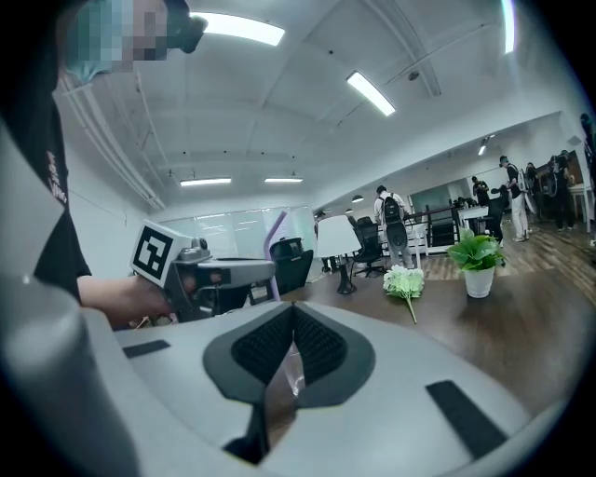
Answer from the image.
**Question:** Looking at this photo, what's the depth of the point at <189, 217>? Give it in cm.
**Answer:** Close to 356.6cm.

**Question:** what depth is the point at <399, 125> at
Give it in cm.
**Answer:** 234.7cm, roughly.

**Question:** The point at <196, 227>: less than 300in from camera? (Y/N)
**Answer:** Y

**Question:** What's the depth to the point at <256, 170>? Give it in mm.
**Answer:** It's 4305mm away.

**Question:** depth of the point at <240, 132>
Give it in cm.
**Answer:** About 276.4cm.

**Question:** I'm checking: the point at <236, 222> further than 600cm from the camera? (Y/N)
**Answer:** N

